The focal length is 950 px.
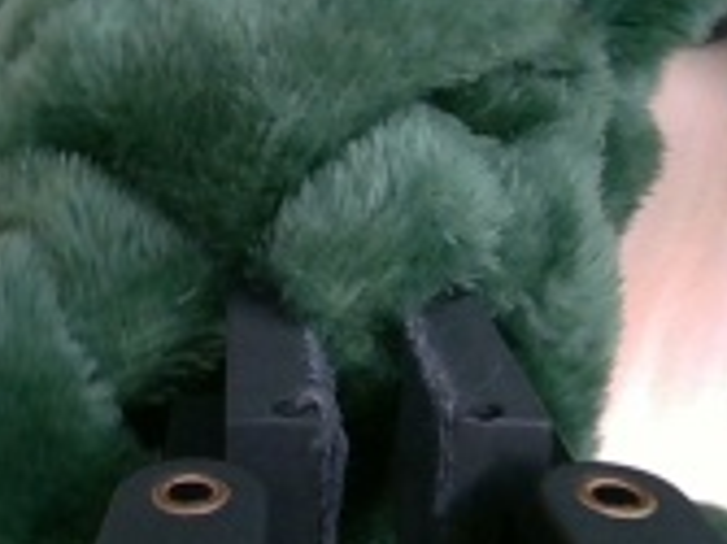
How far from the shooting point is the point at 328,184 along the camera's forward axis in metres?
0.091

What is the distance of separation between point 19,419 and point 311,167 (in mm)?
37

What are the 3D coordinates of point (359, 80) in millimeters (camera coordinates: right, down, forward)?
(-1, -18, 92)

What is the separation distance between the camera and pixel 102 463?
0.089 m

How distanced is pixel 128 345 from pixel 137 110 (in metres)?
0.023

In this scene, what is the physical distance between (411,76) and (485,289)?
0.89 inches

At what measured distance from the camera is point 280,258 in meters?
0.091

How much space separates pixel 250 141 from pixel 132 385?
2.6 cm

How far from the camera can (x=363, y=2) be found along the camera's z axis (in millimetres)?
93

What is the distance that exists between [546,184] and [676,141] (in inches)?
5.85

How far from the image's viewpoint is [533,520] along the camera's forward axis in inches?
2.83

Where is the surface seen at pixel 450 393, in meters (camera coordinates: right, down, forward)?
(0.007, 0.010, 0.081)

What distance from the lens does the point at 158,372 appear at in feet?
0.303

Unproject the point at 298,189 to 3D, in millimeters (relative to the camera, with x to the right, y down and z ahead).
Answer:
(-7, -8, 92)

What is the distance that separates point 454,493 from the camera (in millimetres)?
78

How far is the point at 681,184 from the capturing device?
0.756ft

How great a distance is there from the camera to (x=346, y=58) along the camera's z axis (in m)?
0.091
